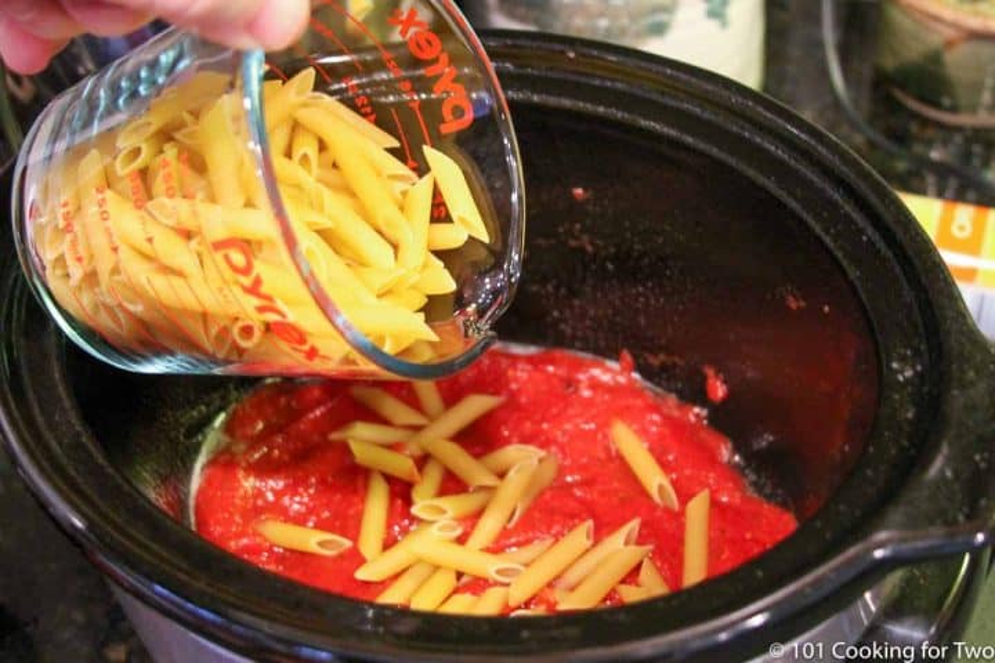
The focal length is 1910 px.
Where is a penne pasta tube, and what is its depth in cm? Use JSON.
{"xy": [359, 176], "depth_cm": 54.3}
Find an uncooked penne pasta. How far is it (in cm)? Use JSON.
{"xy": [237, 238], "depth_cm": 48.1}
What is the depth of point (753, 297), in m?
0.64
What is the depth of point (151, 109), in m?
0.51
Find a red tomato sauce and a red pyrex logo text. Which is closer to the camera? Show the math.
Red tomato sauce: pixel (535, 417), depth: about 67.8 cm
Red pyrex logo text: pixel (436, 69), depth: about 58.3 cm
Compare the depths: 58.3 < 67.8
Answer: red pyrex logo text
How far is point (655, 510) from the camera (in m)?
0.64
